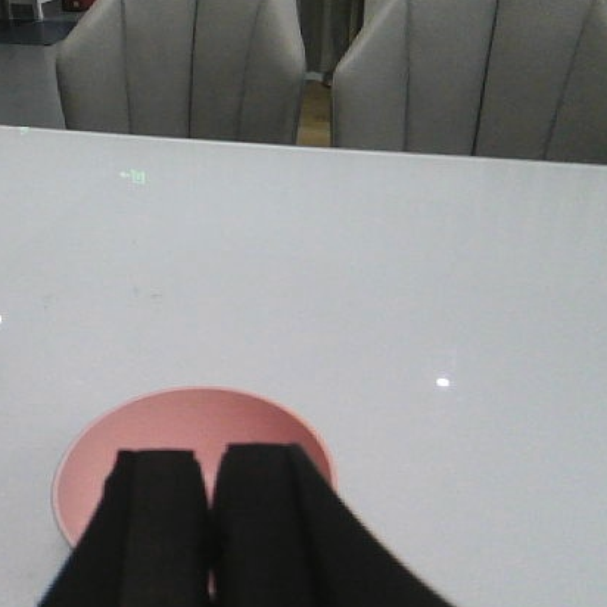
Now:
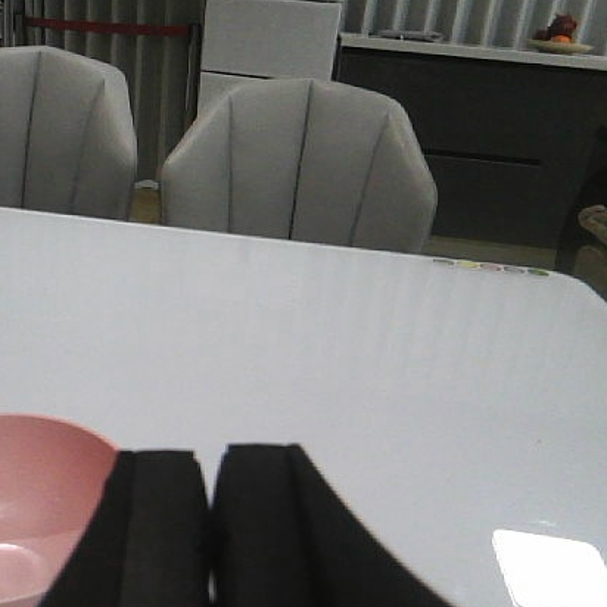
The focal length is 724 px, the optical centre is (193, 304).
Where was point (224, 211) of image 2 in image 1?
[400, 117]
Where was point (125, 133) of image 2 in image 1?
[292, 39]
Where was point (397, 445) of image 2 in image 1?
out of view
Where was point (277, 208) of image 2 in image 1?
[461, 109]
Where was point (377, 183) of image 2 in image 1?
[583, 74]
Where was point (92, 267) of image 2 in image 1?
[265, 202]
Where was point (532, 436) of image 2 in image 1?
out of view
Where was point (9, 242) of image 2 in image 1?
[183, 178]
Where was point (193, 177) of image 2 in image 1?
[366, 83]
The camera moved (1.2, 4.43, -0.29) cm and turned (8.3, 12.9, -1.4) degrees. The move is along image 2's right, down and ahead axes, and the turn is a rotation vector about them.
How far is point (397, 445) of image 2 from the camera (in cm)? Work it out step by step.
Same point in image 1: out of view, so can't triangulate
Depth by eye ≈ 50.3 cm
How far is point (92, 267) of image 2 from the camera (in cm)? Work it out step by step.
Same point in image 1: (265, 202)
Lens distortion: small
Without the rotation = (265, 202) rotated by (-8.3, -12.9, 1.4) degrees = (102, 308)
Disparity in y = 308 - 267 = 41 px
Pixels from centre = 308 - 304 = 4 px
Depth = (focal length · move down - pixels from centre · move ahead) / disparity = (724 · 4.43 - 4 · (-0.29)) / 41 = (3207.32 - (-1.16)) / 41 = 3208.48 / 41 = 78.3 cm
